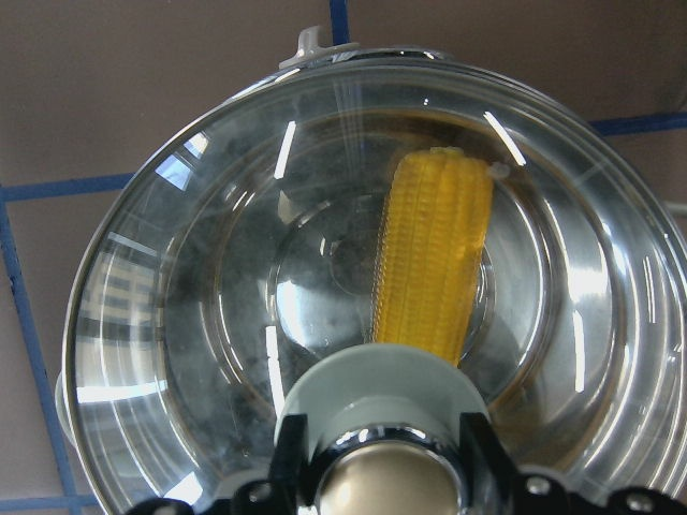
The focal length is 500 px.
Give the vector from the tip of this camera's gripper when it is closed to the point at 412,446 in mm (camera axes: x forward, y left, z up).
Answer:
(-28, -6, 9)

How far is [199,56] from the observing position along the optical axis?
11.96 inches

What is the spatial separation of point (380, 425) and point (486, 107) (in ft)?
0.41

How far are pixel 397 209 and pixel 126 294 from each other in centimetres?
12.8

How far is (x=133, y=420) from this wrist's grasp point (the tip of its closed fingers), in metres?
0.12

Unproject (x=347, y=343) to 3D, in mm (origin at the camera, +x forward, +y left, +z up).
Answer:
(298, 2, -54)

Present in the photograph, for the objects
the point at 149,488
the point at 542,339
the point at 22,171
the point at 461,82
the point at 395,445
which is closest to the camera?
the point at 395,445

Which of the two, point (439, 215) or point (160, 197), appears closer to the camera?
point (160, 197)

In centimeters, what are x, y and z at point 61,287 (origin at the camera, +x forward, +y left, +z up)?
(33.8, 19.7, -2.2)

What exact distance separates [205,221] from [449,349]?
0.13 meters

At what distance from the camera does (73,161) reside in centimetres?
31.9

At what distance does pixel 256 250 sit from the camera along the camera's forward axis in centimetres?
27.6

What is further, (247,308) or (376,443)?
(247,308)

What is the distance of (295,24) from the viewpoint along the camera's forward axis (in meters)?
0.30

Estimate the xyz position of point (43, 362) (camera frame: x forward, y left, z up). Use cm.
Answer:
(35.1, 21.8, -7.7)

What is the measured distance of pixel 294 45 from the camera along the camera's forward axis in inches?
11.88

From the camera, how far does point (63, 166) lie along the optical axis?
32.0cm

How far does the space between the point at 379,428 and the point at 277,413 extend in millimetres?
153

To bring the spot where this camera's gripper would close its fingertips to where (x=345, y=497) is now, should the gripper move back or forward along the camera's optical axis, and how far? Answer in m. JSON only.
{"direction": "back", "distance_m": 0.031}

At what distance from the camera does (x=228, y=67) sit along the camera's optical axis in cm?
30.5

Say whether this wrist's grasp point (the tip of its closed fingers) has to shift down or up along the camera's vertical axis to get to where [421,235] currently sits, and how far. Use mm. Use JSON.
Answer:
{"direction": "up", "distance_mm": 69}

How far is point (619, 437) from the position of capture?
0.21 metres

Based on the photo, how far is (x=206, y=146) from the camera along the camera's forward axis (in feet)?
0.64

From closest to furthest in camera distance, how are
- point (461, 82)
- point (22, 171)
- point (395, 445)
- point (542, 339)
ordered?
1. point (395, 445)
2. point (461, 82)
3. point (542, 339)
4. point (22, 171)

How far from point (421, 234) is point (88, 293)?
14.4 centimetres

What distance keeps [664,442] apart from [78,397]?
0.24 m
